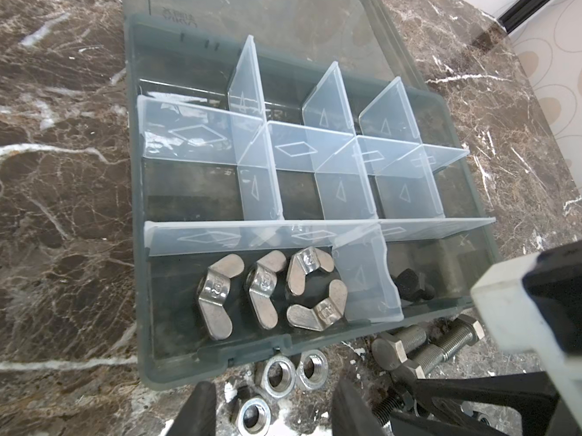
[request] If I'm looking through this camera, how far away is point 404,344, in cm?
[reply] 23.3 centimeters or so.
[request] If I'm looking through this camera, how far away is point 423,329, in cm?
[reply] 27.2 centimeters or so.
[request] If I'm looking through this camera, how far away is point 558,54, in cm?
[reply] 64.2 centimeters or so.
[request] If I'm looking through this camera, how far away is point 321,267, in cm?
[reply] 22.8 centimeters or so.
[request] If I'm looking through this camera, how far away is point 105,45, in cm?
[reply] 21.5 centimeters or so.
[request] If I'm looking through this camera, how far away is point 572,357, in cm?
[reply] 10.8 centimeters or so.
